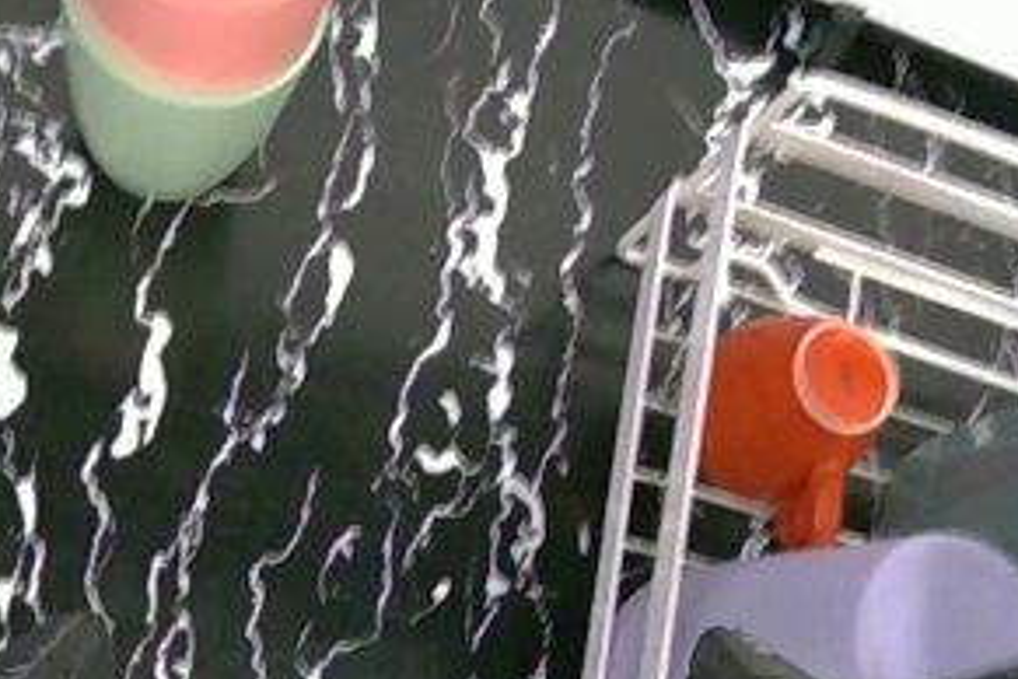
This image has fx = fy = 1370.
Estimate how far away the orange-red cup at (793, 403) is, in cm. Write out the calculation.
Physical span ≈ 6.5 cm
Opposite edges: (752, 497), (830, 321)
Apparent span = √((830 - 752)² + (497 - 321)²) = 193 px
Distance from the camera = focal length × physical span / apparent span = 1370 × 6.5 / 193 = 46.1 cm
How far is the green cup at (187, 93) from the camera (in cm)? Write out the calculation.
Physical span ≈ 6.7 cm
Opposite edges: (68, 61), (277, 118)
Apparent span = √((277 - 68)² + (118 - 61)²) = 217 px
Distance from the camera = focal length × physical span / apparent span = 1370 × 6.7 / 217 = 42.3 cm
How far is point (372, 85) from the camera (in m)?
0.529
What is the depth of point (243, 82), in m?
0.400
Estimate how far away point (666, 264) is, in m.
0.522
